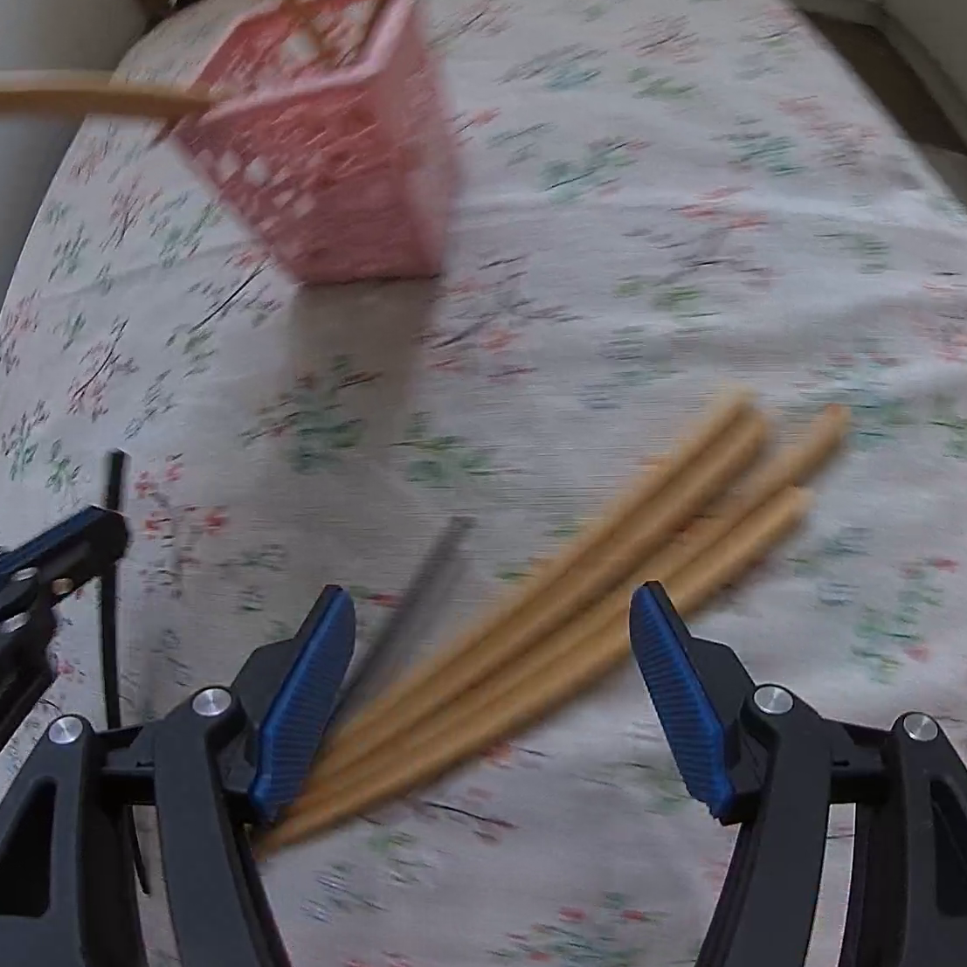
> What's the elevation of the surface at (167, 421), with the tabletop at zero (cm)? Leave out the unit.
0.0
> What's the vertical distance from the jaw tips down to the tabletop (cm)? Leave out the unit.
3.2
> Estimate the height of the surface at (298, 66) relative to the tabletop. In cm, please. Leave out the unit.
7.2
